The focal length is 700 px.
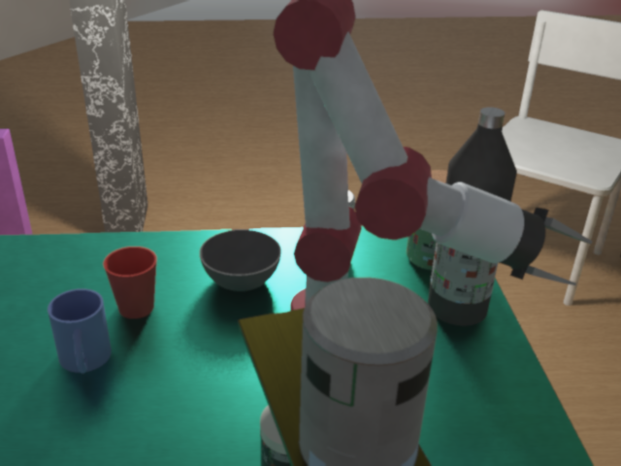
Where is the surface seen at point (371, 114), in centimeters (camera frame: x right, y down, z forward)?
(6.6, -12.9, 76.4)

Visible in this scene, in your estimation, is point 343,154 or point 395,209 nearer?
point 395,209

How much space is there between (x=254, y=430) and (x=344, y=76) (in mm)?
429

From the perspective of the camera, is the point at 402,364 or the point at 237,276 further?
the point at 237,276

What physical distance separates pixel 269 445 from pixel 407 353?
0.395m

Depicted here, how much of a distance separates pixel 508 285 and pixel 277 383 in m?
2.171

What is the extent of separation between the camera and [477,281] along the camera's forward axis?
97.8 centimetres

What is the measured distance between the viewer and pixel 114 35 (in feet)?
7.451

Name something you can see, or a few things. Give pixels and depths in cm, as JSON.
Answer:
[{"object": "bowl", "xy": [241, 258], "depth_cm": 112.4}, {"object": "mug", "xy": [81, 332], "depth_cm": 87.1}, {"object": "cup", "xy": [132, 287], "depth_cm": 96.9}, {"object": "bottle", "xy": [455, 269], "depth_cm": 97.4}]

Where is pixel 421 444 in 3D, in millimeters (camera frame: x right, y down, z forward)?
(131, 250, 834)

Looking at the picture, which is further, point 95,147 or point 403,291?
point 95,147

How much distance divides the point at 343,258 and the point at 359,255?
0.269 meters

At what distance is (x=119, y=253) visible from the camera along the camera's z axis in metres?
1.010

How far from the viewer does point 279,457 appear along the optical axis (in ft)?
2.347

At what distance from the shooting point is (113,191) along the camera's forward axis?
2.581 meters

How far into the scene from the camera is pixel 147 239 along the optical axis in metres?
1.185

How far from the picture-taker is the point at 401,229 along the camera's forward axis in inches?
30.32

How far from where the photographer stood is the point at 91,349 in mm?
900
